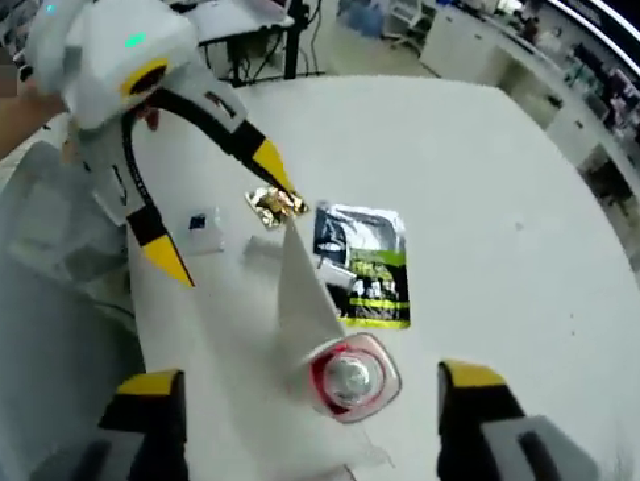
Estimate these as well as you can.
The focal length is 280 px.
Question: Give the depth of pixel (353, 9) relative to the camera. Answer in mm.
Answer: around 2549 mm

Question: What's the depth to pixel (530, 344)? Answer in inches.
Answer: around 11.6 in

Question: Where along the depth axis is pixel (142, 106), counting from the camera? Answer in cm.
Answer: around 14.1 cm

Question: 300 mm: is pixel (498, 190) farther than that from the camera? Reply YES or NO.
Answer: YES

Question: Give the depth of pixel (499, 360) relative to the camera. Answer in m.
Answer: around 0.279 m

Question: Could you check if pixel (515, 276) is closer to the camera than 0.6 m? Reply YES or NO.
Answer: YES

